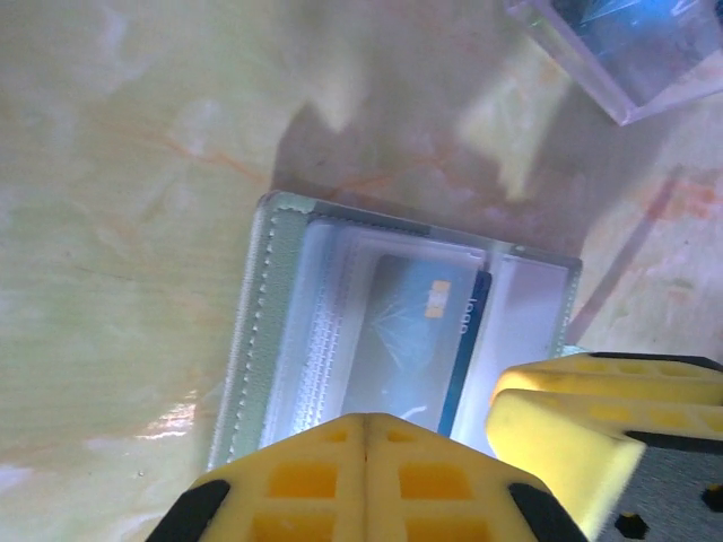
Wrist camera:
**Question:** To center the grey bifold card holder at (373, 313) on the gripper's axis, what sideways and vertical motion is required? Give it in centimetres.
**Answer:** right: 0.1 cm; up: 0.8 cm

**Question:** Tell me which way, left or right, the TCP should go for the blue credit card at (476, 309).
**Answer:** right

**Question:** Along the viewing direction, how far away is the blue credit card at (476, 309)? Give it in centimetres.
**Answer:** around 14.1 cm

**Question:** How far must I push the gripper forward so the fingertips line up with the grey bifold card holder? Give it in centimetres.
**Answer:** around 2.4 cm

